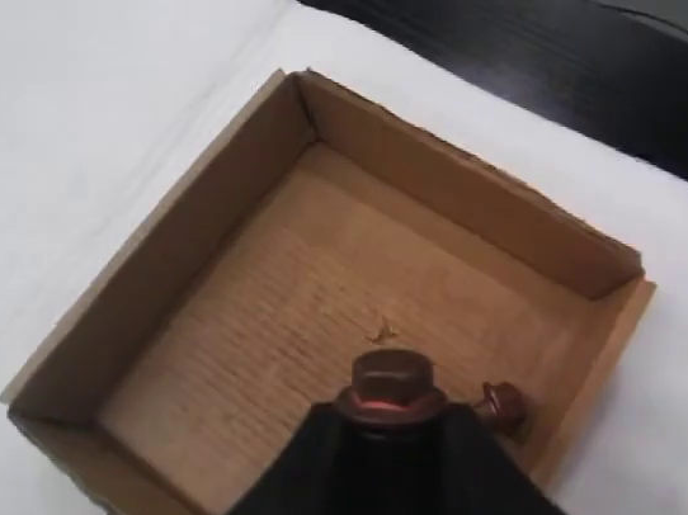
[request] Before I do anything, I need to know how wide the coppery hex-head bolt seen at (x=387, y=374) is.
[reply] I'd put it at 0.6 inches.
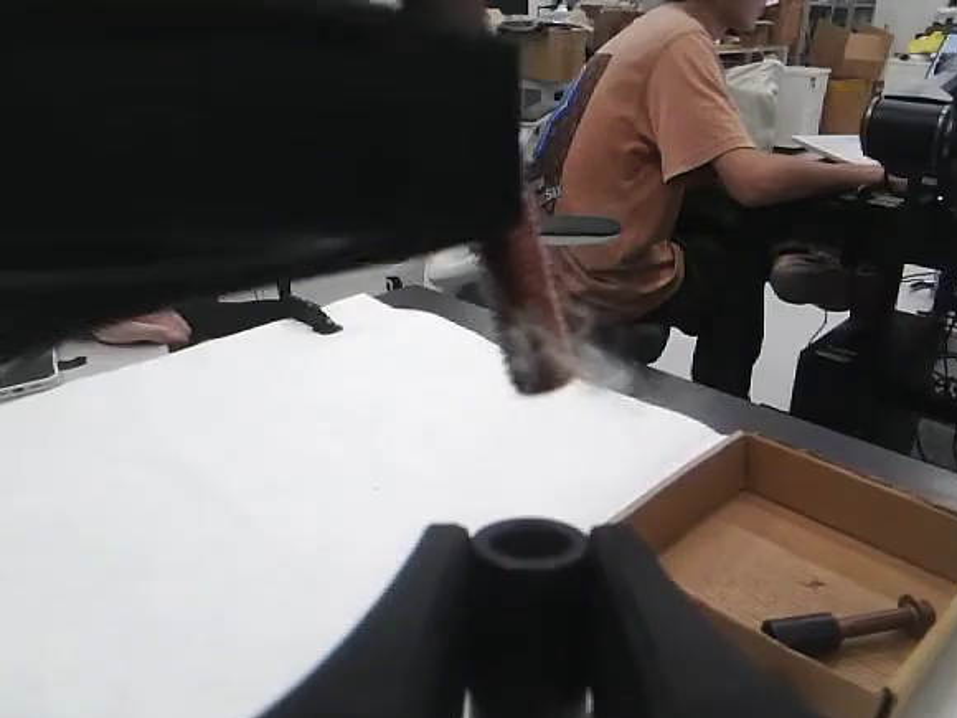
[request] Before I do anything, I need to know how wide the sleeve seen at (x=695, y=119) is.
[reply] I'd put it at 5.4 inches.
